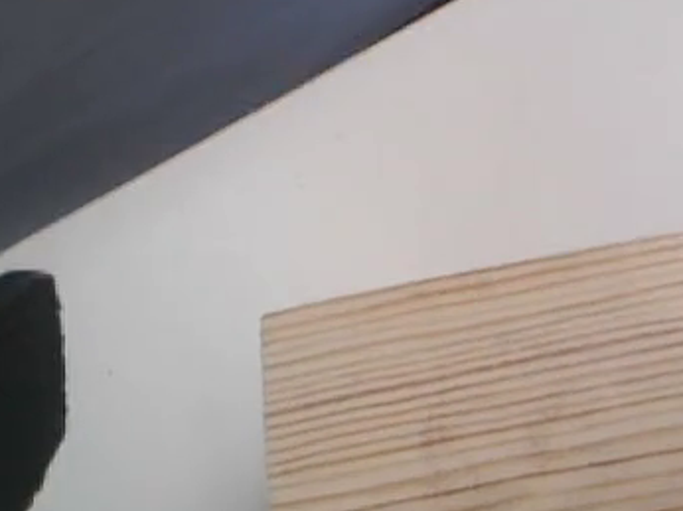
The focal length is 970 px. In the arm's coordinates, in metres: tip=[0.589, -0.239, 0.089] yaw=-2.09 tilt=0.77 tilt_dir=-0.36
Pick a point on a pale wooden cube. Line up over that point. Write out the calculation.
Pale wooden cube: pixel (514, 446)
Where the gripper would land: (494, 415)
Gap right in the image ~ 0.003 m
Gap up in the image ~ -0.004 m
Image right, in the arm's axes = (cos(yaw), sin(yaw)) = (cos(-2.09), sin(-2.09)) = (-0.496, -0.868)
Image up, in the arm's axes = (-sin(yaw), cos(yaw)) = (0.868, -0.496)
Move = gap right * image right + gap up * image up = 0.003 * (-0.496, -0.868) + (-0.004) * (0.868, -0.496) = (-0.005, -0.001) m
Target = tip + move = (0.589, -0.239) + (-0.005, -0.001) = (0.584, -0.240) m
Length of the move = sqrt((-0.005)**2 + (-0.001)**2) = 0.005 m
Lined up before the move (within 0.02 m)? 0.005 < 0.02, so yes
